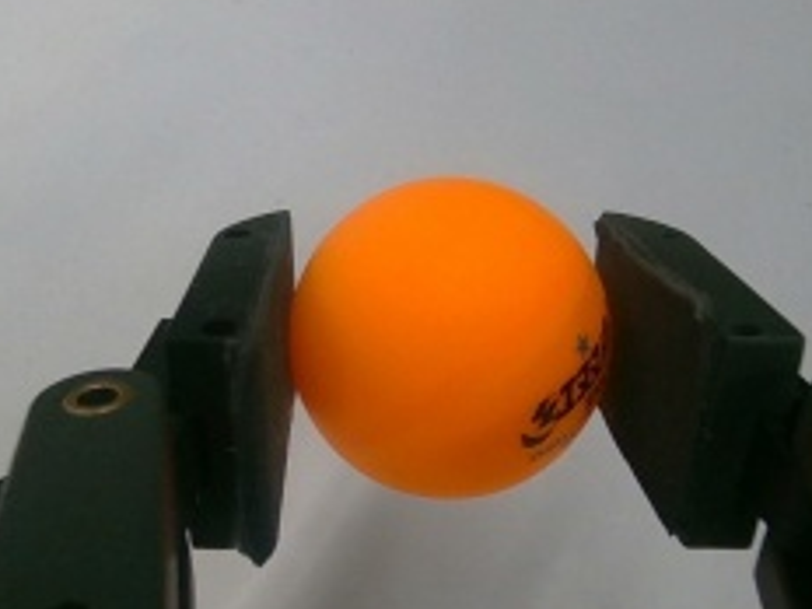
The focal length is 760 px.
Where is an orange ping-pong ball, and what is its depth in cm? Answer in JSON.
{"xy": [449, 341], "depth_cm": 8.1}
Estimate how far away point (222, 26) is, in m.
0.224
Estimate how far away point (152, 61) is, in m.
0.213
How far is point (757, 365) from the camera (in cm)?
7.9
